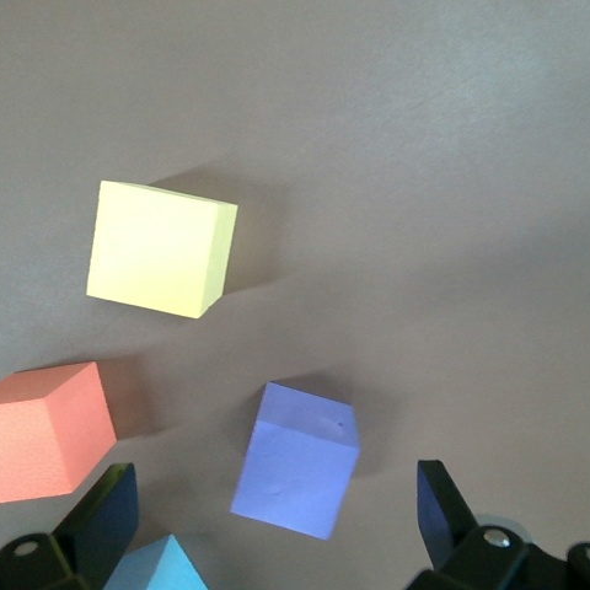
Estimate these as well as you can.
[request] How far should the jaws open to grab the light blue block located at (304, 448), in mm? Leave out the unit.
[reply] 60
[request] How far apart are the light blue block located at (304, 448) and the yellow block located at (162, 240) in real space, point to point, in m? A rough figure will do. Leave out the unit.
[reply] 0.14
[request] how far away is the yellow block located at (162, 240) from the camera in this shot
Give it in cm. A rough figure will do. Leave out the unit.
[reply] 24
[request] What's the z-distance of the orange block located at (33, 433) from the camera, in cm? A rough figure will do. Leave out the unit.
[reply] 26
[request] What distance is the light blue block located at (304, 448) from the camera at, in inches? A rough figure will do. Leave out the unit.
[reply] 10
